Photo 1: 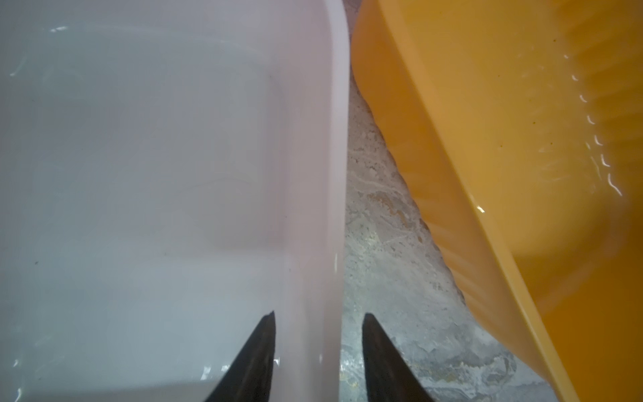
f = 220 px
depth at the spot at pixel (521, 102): 148 millimeters.
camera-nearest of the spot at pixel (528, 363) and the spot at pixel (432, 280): The spot at pixel (528, 363).
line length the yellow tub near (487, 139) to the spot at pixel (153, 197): 203 millimeters.
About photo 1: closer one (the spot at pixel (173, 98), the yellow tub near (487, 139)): The spot at pixel (173, 98).
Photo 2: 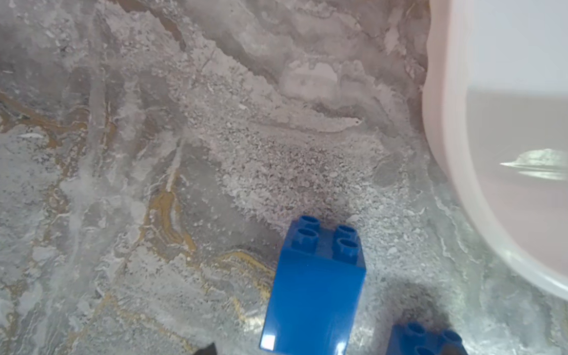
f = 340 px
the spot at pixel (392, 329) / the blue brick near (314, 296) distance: 54 millimeters.
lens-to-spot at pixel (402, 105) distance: 139 millimeters.
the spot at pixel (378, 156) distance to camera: 145 millimeters.
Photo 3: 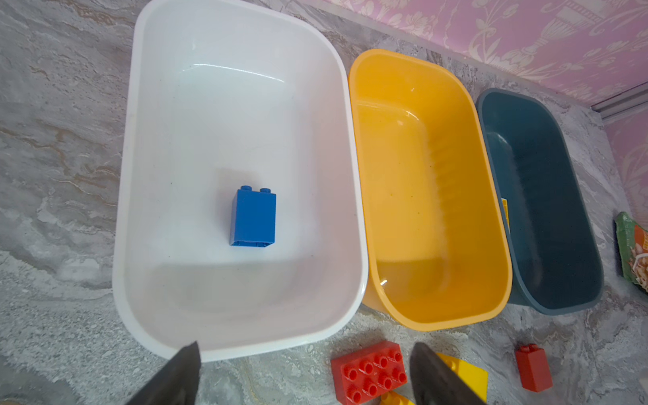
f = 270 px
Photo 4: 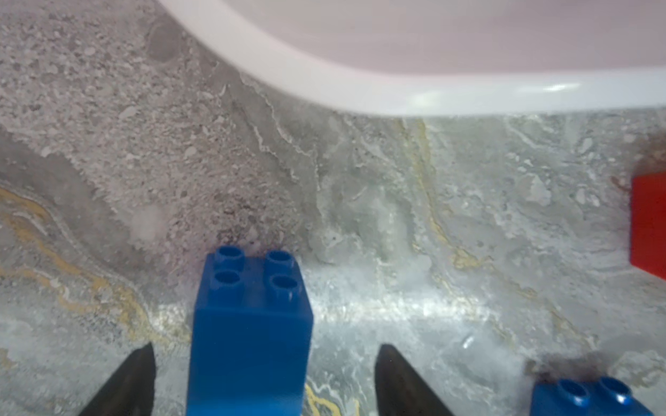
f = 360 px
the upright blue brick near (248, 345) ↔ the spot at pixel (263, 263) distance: 27 millimeters.
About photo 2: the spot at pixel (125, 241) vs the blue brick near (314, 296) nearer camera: The blue brick near (314, 296).
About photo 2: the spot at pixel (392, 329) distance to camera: 155 millimeters.
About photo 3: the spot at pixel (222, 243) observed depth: 223 millimeters.
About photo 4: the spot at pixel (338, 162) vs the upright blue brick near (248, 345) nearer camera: The upright blue brick near (248, 345).
